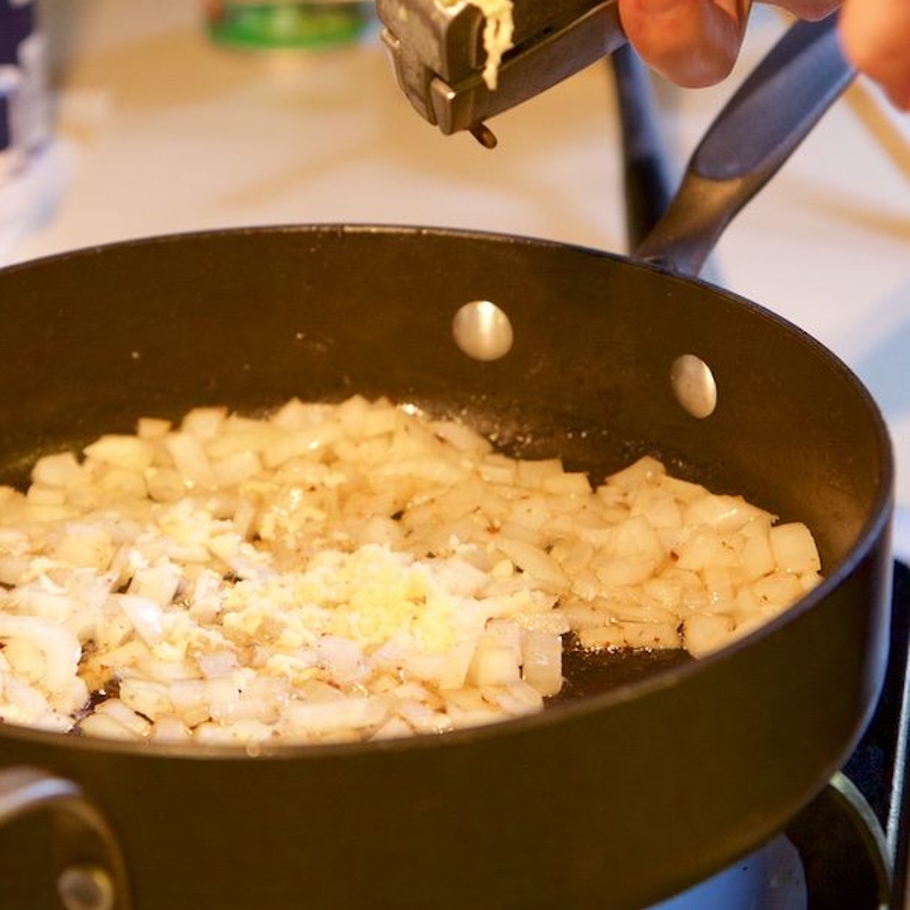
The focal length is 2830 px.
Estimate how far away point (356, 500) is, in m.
0.87
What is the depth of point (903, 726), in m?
0.77
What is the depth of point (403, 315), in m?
0.90
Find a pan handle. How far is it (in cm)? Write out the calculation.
Position in the image: (750, 144)
Opposite edges: (659, 262), (836, 26)
Size in the image = √((836 - 659)² + (262 - 26)²) = 295 px
True size ≈ 9.2 cm
Distance from the camera = focal length · true size / size in the image = 2830 · 9.2 / 295 = 88.3 cm
